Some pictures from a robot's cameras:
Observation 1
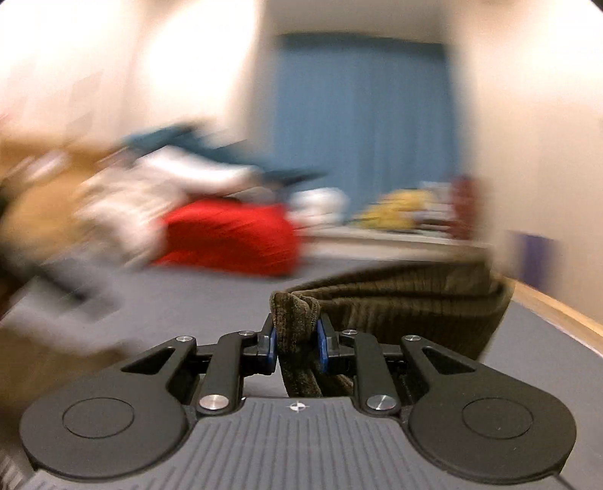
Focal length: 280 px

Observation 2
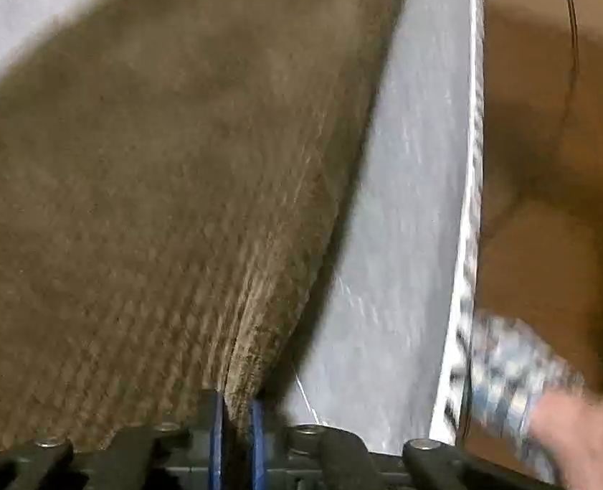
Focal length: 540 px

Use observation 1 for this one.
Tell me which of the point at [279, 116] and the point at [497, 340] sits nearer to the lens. The point at [497, 340].
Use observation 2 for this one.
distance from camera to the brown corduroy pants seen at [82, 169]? About 0.2 meters.
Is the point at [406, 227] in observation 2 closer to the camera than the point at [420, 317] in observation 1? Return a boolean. False
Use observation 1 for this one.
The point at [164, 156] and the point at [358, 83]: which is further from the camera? The point at [358, 83].
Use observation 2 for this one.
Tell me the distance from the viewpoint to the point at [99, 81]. About 0.3 meters.
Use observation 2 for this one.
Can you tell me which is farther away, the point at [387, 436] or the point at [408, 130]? The point at [408, 130].
